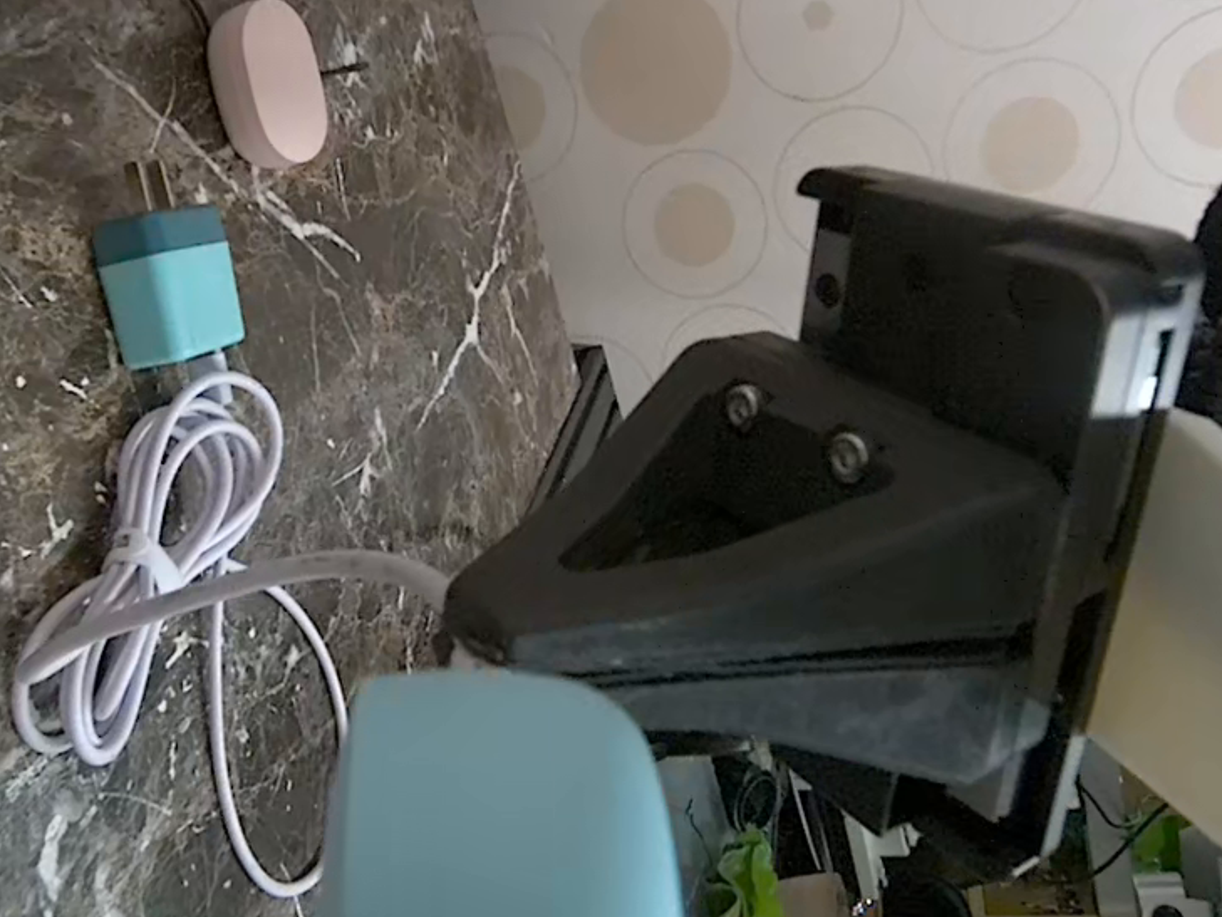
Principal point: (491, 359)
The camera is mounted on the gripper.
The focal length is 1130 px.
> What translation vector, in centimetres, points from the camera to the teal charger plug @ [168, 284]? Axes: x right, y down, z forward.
-9.8, -2.5, 35.0
